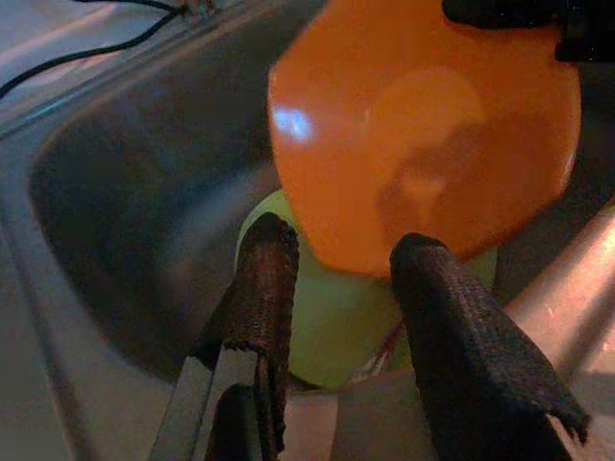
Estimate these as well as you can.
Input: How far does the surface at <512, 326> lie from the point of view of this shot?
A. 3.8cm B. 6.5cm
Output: B
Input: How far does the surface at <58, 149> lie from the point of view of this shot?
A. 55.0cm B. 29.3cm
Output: B
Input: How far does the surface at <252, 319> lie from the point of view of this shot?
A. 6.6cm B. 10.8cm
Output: A
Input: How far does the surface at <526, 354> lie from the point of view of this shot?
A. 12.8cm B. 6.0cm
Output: B
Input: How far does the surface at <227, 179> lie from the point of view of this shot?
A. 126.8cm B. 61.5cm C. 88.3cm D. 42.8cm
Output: D
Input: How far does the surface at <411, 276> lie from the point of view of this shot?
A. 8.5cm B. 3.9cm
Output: A
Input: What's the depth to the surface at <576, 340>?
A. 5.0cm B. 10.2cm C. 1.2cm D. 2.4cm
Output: B
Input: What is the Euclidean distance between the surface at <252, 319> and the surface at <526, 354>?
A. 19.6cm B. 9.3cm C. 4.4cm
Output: C
